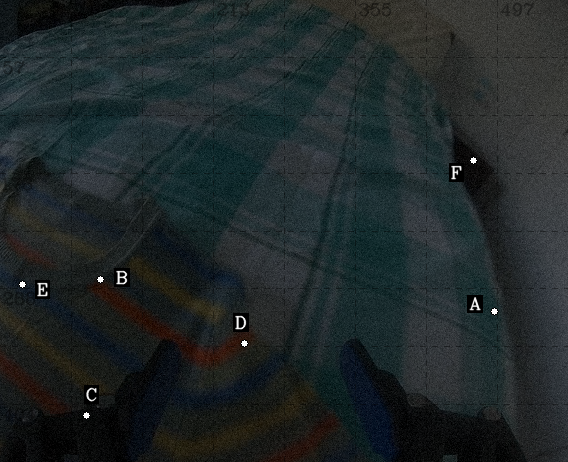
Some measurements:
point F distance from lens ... 110.3 cm
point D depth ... 16.4 cm
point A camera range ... 27.7 cm
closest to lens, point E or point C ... Point C
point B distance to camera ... 16.0 cm
